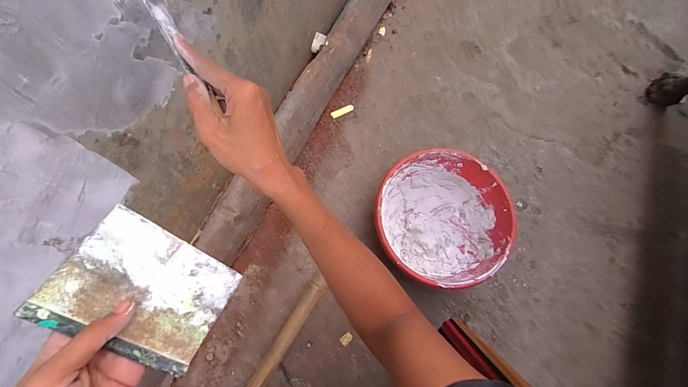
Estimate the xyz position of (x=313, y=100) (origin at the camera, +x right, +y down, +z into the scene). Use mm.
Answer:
(-65, -199, 626)

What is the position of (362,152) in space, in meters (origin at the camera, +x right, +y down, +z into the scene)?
(0.043, -0.094, 0.666)

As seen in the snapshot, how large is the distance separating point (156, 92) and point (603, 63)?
100.5cm

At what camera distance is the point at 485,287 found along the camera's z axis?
60.5 cm

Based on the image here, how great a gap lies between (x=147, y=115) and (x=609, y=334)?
874mm

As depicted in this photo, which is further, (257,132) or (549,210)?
(549,210)

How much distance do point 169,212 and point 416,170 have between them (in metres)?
0.459

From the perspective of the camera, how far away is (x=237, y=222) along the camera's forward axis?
556 mm

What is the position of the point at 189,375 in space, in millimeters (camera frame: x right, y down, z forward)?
(-280, 329, 532)

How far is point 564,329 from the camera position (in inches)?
22.73

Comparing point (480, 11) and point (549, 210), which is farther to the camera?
point (480, 11)

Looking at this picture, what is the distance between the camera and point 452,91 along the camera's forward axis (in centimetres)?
72.8

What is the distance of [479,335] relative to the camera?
58.0 cm

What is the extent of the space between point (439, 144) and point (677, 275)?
20.62 inches

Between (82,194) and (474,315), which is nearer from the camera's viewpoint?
(82,194)

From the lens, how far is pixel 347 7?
694 mm

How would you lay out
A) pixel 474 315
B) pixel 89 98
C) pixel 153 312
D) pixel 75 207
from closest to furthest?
pixel 153 312
pixel 89 98
pixel 75 207
pixel 474 315

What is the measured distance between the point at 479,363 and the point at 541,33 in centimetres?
85.3

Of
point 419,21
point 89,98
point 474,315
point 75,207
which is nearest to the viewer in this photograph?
point 89,98

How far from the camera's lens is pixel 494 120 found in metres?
0.702

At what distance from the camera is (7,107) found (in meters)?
0.220

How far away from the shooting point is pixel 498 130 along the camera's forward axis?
2.260 feet

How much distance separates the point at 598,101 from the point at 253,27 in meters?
0.826
